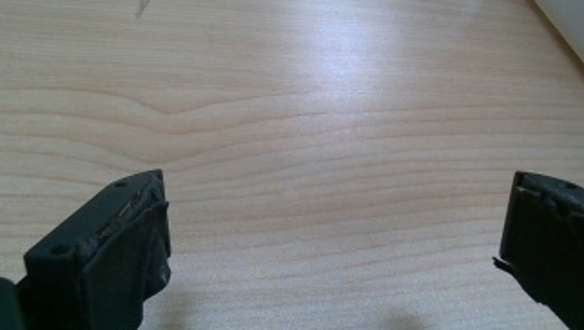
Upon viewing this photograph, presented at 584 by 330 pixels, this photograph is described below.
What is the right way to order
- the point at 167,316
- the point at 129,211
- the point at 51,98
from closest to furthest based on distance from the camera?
the point at 129,211, the point at 167,316, the point at 51,98

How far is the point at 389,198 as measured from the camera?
140 mm

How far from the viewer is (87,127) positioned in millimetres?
145

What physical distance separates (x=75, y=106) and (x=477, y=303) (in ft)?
0.52

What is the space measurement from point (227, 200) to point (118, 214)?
0.06m

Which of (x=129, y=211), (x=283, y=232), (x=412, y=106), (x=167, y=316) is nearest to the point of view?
(x=129, y=211)

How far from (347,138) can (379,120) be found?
0.063ft

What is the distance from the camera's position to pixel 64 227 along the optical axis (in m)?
0.07

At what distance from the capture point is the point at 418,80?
186 millimetres

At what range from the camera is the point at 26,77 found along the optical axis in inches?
6.21

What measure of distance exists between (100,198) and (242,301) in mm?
52

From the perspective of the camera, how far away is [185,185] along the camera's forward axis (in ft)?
0.44

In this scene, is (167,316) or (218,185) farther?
(218,185)

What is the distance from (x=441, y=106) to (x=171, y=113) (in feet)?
0.38

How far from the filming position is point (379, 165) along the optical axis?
0.15 metres

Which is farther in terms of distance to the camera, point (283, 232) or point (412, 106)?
point (412, 106)

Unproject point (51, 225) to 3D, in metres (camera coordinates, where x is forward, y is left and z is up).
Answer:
(0.119, 0.073, -0.018)

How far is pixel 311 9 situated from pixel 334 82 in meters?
0.06

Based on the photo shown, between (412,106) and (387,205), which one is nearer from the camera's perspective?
(387,205)

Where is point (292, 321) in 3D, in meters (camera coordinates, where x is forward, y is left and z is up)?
(0.108, 0.000, -0.044)

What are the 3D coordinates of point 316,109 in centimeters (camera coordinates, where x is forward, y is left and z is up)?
(16.5, -1.0, 2.3)

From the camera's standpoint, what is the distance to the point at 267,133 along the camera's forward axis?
15.3cm

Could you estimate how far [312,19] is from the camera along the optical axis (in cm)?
20.9
